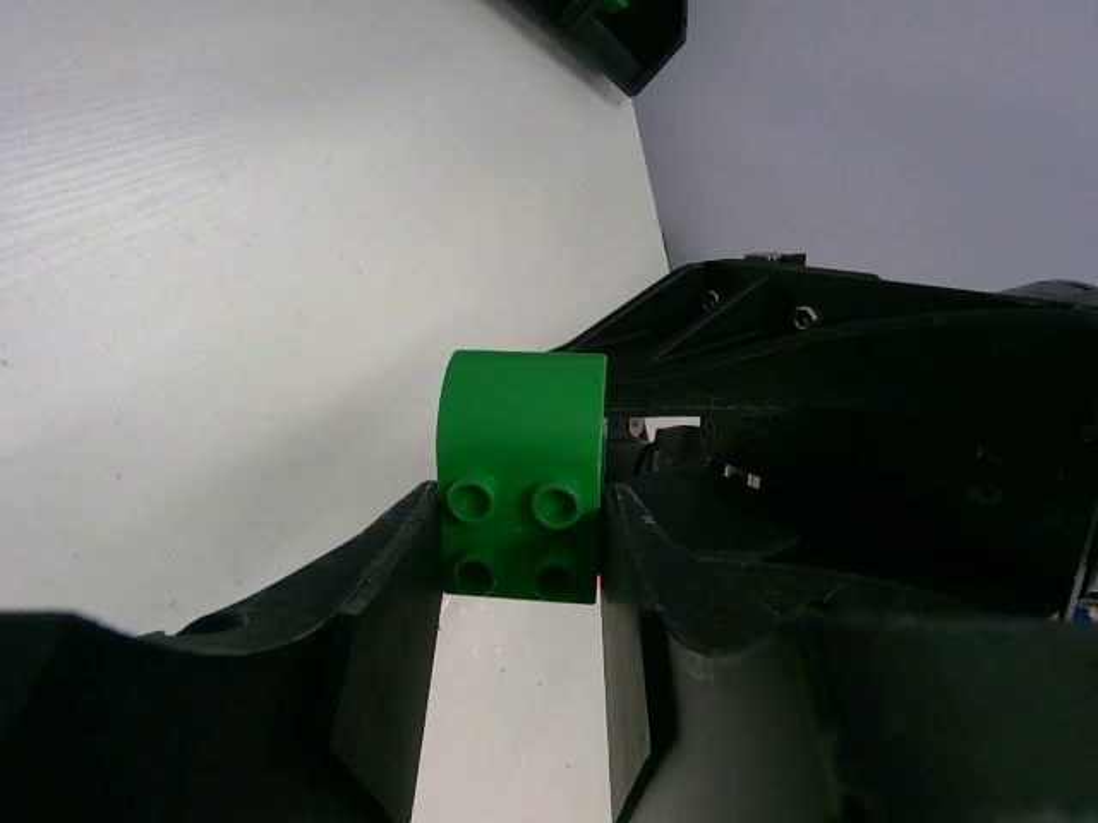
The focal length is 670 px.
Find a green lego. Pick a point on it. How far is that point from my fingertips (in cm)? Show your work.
Where the fingertips would meet: pixel (517, 498), depth ≈ 14.9 cm
Green lego: pixel (518, 431), depth ≈ 12.5 cm
Ahead = object depth − fingertip depth = 12.5 − 14.9 = -2.4 cm
Right of the fingertips ≈ 0.1 cm
Down from the fingertips ≈ -1.5 cm
Distance = √(ahead² + right² + down²) = √((-2.4)² + 0.1² + (-1.5)²) = 2.8 cm
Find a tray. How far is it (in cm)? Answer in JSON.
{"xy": [601, 35], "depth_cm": 54.5}
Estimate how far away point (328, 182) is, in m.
0.400
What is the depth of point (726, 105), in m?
0.681
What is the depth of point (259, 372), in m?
0.373
